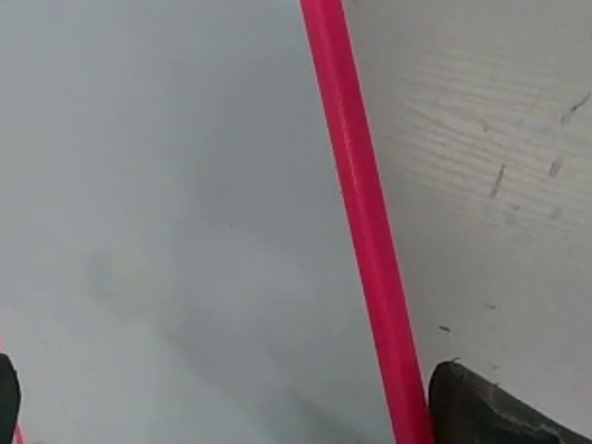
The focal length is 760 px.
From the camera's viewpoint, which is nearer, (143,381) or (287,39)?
(287,39)

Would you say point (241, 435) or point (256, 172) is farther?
point (241, 435)

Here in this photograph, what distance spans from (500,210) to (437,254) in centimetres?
3.3

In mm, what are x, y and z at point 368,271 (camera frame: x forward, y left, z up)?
(150, -14, -10)

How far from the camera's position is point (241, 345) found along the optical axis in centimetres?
18.8

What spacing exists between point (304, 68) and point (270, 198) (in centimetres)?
3.1

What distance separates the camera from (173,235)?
0.677 ft

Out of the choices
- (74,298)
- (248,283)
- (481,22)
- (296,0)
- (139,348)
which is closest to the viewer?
(296,0)

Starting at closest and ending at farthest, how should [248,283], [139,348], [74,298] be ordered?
[248,283]
[139,348]
[74,298]

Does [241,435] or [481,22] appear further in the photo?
[481,22]

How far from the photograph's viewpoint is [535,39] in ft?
1.092

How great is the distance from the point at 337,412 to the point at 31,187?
171 millimetres

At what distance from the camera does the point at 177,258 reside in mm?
206

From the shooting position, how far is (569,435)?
10.9cm

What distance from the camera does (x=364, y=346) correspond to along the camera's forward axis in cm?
15.3

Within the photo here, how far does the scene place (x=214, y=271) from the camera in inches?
7.61

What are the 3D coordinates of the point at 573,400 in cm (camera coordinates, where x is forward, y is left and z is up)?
(33.7, -12.4, -8.0)

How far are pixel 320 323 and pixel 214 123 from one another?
0.056 m

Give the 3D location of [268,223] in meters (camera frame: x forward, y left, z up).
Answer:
(0.172, 0.006, -0.001)

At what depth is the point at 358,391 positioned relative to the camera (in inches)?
6.14

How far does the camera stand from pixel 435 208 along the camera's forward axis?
34.3 centimetres

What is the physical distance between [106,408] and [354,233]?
151 millimetres

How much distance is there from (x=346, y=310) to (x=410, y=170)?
0.647 ft
